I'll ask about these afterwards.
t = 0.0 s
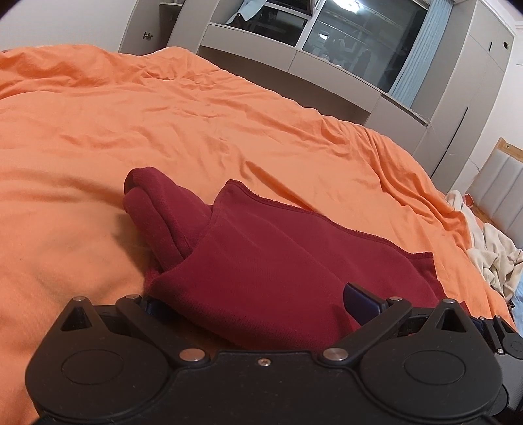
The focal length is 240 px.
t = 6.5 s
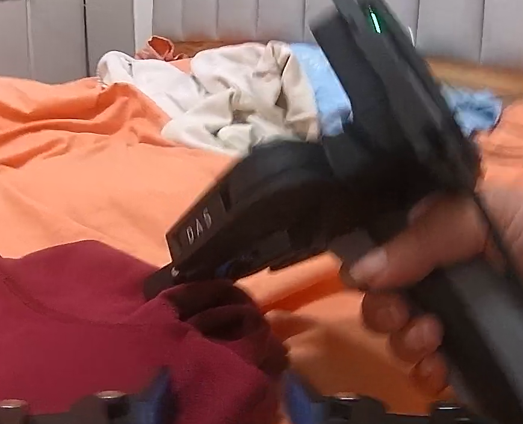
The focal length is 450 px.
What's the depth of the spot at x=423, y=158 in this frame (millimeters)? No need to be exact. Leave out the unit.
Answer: 126
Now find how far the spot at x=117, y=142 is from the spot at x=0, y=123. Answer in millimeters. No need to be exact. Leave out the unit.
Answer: 242
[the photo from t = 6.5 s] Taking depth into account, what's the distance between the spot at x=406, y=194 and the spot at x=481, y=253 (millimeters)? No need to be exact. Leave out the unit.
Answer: 33
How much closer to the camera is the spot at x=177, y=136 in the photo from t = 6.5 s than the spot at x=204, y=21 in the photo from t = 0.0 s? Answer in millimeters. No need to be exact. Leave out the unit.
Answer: 636
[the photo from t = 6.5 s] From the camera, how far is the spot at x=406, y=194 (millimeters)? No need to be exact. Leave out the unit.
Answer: 149
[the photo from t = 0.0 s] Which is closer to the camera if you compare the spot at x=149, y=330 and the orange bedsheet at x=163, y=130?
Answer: spot at x=149, y=330
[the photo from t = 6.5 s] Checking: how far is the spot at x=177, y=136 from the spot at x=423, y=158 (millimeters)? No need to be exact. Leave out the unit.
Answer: 549
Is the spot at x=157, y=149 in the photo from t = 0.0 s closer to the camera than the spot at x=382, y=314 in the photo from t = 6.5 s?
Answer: no
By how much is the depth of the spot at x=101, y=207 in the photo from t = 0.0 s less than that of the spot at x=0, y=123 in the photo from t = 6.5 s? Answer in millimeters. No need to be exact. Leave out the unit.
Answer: 553
